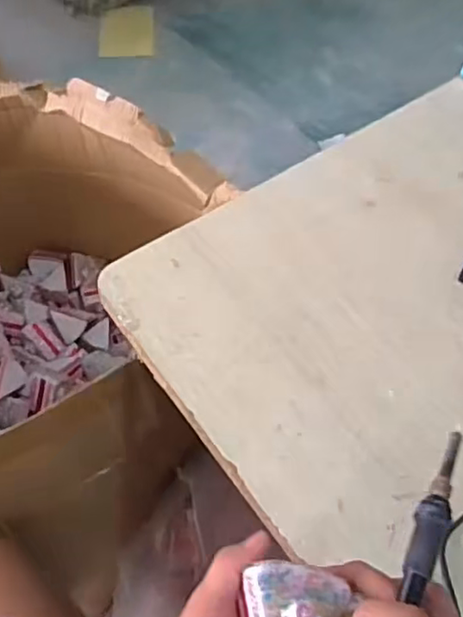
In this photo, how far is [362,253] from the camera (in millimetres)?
789

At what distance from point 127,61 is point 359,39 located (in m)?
0.77

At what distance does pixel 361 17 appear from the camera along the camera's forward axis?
2.21 m

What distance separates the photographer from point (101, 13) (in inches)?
89.53

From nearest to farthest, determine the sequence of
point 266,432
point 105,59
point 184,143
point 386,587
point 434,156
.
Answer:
point 386,587, point 266,432, point 434,156, point 184,143, point 105,59

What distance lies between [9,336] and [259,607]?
101.6cm

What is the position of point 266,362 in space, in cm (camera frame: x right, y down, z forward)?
(3.5, 6.2, 69.1)

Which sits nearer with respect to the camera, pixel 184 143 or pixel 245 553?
pixel 245 553

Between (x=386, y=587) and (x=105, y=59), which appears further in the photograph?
(x=105, y=59)

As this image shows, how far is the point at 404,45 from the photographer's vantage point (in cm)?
226.0

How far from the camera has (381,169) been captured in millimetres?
863

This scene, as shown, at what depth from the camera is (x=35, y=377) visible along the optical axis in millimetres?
1158

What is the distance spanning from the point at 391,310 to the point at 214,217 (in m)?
0.24

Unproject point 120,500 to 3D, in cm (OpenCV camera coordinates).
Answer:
(-16.3, 28.0, 86.3)

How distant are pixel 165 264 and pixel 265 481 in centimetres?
28.6

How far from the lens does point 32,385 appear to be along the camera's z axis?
115.3 centimetres

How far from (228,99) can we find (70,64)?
698 millimetres

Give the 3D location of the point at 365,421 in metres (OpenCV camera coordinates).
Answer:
(0.135, 0.121, 0.665)

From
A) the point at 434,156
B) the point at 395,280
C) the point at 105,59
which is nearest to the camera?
the point at 395,280

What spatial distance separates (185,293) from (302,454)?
230 mm

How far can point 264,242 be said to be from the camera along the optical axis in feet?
2.57

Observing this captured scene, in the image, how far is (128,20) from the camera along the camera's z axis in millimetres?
2237

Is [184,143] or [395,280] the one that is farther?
[184,143]
